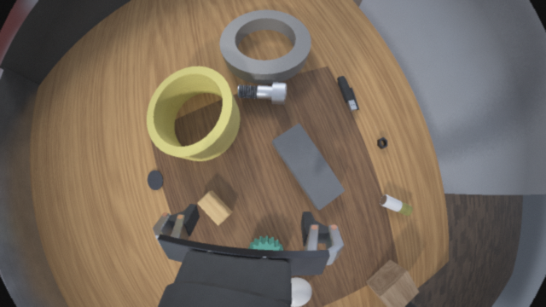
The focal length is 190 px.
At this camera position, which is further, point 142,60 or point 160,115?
point 142,60

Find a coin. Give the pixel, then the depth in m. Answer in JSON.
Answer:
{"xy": [155, 180], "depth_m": 0.196}

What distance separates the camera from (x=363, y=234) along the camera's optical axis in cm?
19.5

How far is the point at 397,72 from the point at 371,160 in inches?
6.14

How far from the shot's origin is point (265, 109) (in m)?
0.211

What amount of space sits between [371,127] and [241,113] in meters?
0.163

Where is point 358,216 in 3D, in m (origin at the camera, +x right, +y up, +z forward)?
(0.103, -0.075, 0.197)

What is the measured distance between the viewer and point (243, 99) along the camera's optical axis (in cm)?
21.2

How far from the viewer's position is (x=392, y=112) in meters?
0.216

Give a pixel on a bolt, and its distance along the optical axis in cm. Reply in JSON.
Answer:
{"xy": [264, 92], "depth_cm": 19.3}

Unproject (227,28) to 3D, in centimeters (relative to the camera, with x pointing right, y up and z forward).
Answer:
(-6.0, 16.3, 20.0)

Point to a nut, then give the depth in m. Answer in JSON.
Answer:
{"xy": [380, 142], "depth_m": 0.203}

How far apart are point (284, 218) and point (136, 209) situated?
19.3cm

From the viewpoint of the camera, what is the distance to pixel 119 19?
237mm

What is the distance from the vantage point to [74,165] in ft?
0.641

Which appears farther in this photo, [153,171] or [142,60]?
[142,60]

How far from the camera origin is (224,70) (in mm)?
217

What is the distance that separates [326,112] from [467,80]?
46.4 centimetres

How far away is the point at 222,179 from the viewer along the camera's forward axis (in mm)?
200

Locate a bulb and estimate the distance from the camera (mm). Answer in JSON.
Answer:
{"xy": [300, 292], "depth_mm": 155}

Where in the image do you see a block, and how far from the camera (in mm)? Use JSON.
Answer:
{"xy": [308, 166], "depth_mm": 186}

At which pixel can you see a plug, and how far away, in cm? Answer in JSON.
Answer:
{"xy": [346, 92], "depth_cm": 20.5}
